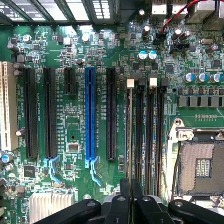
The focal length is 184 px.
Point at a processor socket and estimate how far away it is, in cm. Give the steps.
Pixel: (203, 166)
Edge pixels: (202, 195), (205, 141)
Size in the image = sqrt((205 - 202)^2 + (195 - 141)^2) = 54 px
True size ≈ 5.8 cm
Distance = focal length * true size / size in the image = 184 * 5.8 / 54 = 19.8 cm
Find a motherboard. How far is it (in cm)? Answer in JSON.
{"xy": [72, 126], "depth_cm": 19.1}
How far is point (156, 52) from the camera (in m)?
0.182
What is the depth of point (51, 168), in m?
0.184
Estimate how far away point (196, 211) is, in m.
0.085
